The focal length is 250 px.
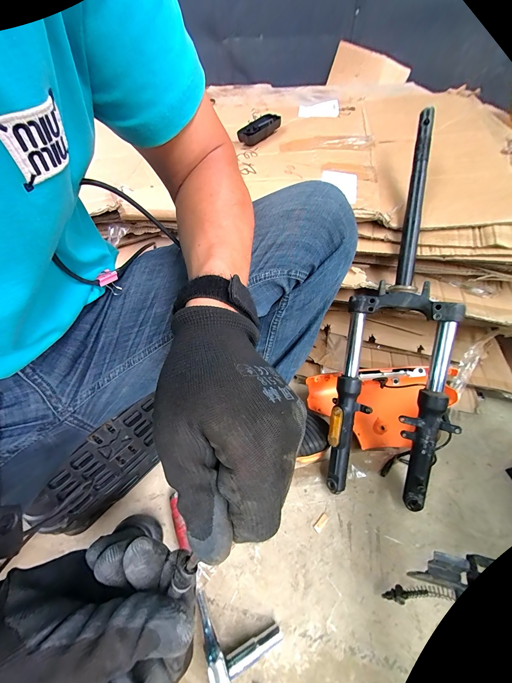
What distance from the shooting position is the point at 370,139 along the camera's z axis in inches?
21.19

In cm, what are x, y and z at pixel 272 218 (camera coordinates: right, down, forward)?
(1.8, -13.4, 27.5)

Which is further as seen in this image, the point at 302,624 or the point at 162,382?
the point at 302,624

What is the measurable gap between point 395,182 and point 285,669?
2.609 ft

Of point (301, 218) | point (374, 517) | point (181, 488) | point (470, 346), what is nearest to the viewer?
point (181, 488)

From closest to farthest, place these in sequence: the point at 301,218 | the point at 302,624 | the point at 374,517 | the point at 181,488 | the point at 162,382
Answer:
the point at 181,488 < the point at 162,382 < the point at 301,218 < the point at 302,624 < the point at 374,517

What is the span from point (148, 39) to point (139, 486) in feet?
1.982

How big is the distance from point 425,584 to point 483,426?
0.364 m

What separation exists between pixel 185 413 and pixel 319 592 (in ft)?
1.521

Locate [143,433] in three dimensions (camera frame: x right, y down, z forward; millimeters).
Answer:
(-202, 165, 452)

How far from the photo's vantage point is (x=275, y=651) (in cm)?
35.6

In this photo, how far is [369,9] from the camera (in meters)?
0.853

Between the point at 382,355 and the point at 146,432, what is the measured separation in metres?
0.562

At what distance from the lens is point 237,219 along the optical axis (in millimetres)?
226

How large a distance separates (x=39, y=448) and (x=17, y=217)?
0.754ft

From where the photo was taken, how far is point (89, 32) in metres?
0.150

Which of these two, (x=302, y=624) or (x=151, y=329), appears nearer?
(x=151, y=329)

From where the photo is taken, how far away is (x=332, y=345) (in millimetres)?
644

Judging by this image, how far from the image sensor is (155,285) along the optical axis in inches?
12.00

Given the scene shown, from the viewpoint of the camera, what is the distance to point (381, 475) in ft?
1.608

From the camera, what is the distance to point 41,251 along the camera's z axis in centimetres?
17.3

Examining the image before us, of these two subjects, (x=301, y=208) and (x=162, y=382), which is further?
(x=301, y=208)

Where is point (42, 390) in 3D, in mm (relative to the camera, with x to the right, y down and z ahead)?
(-209, 48, 248)
